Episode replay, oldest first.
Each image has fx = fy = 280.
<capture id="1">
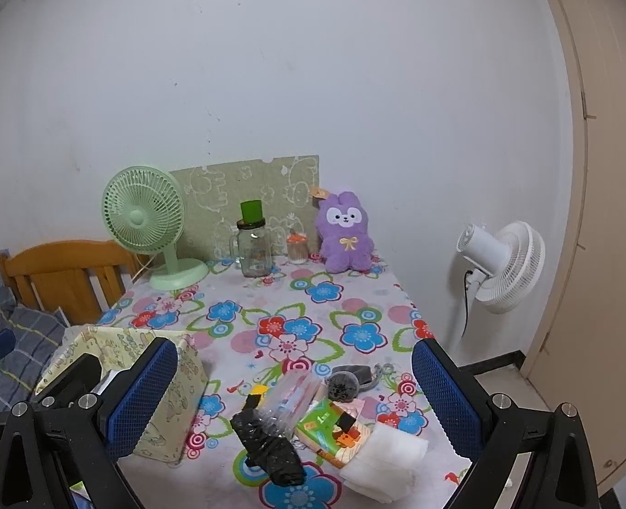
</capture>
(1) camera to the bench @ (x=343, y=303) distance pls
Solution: Roughly 0.568m
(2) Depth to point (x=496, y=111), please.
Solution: Roughly 0.702m
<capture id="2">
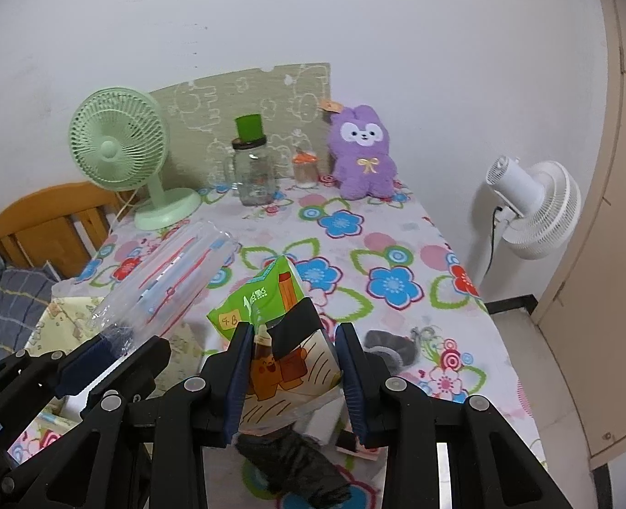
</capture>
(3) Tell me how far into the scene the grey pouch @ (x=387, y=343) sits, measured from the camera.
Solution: Roughly 0.267m
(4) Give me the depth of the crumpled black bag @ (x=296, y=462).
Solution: Roughly 0.185m
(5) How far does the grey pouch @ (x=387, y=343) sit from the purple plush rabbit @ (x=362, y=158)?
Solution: Roughly 0.401m
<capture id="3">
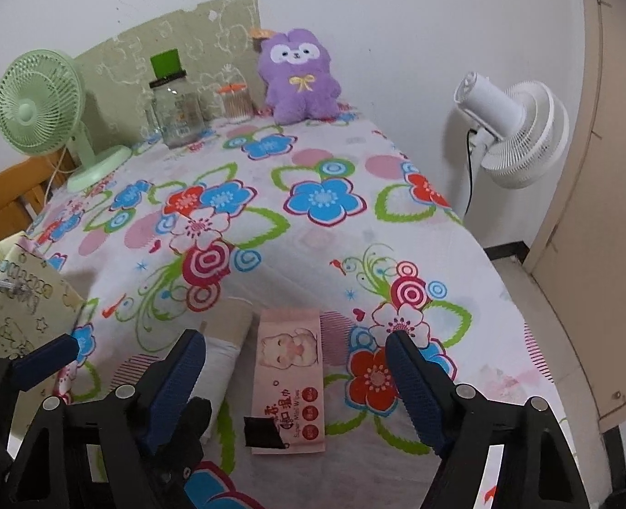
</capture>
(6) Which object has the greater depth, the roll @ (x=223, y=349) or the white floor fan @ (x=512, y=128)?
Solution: The white floor fan
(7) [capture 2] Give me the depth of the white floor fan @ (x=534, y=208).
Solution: Roughly 0.553m
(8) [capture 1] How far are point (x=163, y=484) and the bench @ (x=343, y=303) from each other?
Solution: Roughly 0.458m
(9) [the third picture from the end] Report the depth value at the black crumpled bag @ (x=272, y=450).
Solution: Roughly 0.245m
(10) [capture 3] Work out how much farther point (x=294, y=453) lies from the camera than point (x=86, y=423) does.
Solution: Roughly 0.069m
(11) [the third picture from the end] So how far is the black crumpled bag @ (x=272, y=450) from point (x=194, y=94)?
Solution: Roughly 0.820m
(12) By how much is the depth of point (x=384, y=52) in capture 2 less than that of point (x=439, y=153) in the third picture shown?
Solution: 0.195m
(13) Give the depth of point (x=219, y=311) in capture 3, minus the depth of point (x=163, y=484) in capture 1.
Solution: -0.030m
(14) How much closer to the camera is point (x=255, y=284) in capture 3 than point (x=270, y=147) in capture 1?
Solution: 0.515m
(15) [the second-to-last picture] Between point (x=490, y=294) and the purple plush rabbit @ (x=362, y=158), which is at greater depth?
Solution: Point (x=490, y=294)
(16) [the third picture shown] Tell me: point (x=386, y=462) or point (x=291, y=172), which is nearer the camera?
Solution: Point (x=386, y=462)
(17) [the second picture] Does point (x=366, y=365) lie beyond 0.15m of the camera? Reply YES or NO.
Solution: NO
